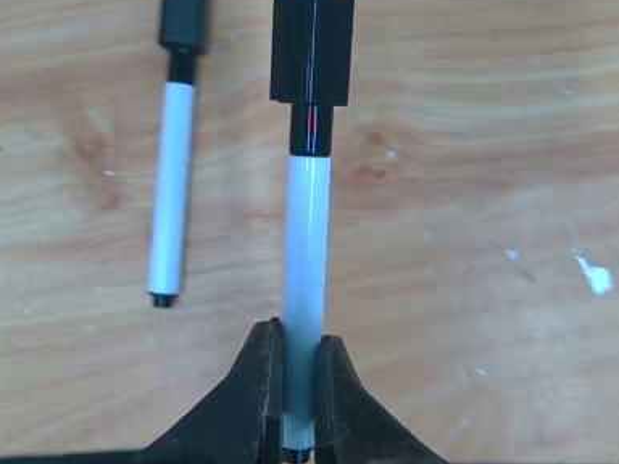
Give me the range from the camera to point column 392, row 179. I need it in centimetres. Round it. 21 cm
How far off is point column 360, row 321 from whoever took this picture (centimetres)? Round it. 21 cm
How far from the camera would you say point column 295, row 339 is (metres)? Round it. 0.13 m
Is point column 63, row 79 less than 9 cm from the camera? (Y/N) N
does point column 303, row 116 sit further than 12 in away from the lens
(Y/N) N
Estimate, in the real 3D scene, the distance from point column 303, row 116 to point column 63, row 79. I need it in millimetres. 116 mm
